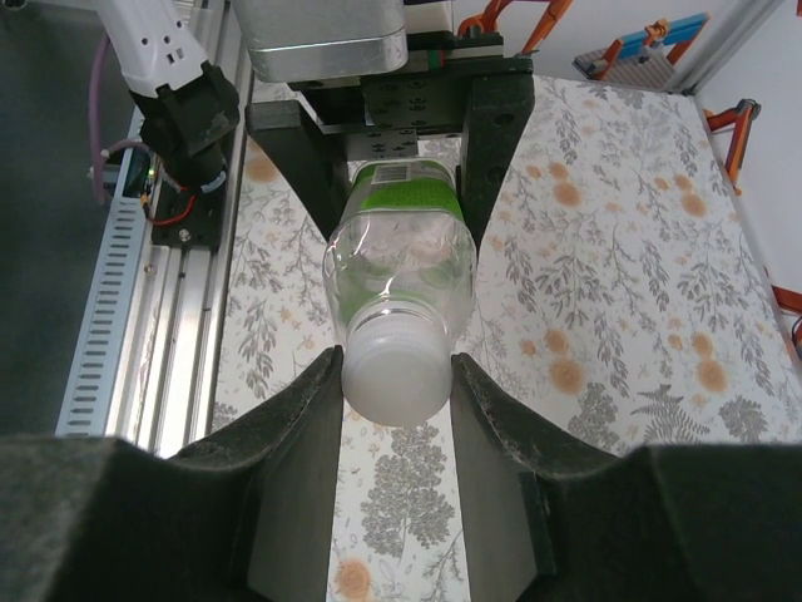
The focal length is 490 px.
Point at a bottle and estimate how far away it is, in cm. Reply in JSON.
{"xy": [401, 251], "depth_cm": 17.4}
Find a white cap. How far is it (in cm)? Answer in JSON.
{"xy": [396, 366], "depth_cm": 13.8}
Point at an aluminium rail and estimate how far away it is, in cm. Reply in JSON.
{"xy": [138, 314], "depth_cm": 50.0}
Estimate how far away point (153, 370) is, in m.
0.480
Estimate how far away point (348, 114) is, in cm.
21.9
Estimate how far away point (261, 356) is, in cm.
50.6
